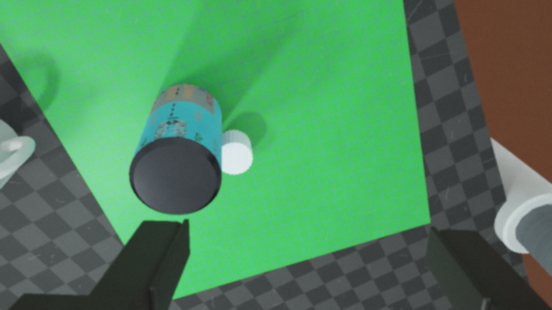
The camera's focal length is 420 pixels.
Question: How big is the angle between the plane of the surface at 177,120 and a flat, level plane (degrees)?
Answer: about 90°

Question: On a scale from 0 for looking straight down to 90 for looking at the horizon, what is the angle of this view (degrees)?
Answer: about 29°

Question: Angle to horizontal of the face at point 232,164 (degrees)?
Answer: about 0°

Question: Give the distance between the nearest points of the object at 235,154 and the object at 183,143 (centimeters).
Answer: about 0.5 cm

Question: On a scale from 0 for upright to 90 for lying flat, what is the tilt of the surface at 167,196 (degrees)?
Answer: about 90°

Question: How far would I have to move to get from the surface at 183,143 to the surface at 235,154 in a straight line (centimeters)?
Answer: about 11.6 cm

